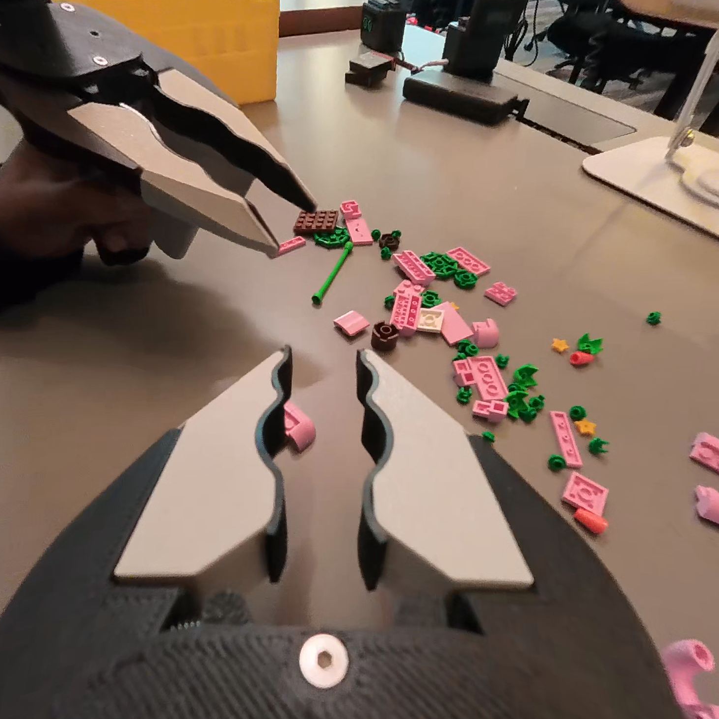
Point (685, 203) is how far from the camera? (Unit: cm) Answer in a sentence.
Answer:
From the viewpoint of this photo, point (685, 203) is 39.5 cm away.
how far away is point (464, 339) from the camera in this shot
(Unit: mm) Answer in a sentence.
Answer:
Relative to the camera, point (464, 339) sits at a depth of 249 mm.
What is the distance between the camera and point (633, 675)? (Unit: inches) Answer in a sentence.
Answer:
Point (633, 675) appears at a camera distance of 2.1 in.
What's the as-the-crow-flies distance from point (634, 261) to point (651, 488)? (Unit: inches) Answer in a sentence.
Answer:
The vector from point (634, 261) to point (651, 488) has a length of 8.0 in.
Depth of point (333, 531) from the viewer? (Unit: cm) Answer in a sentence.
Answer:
Relative to the camera, point (333, 531) sits at a depth of 16.8 cm.
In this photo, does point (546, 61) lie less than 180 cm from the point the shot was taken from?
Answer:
no
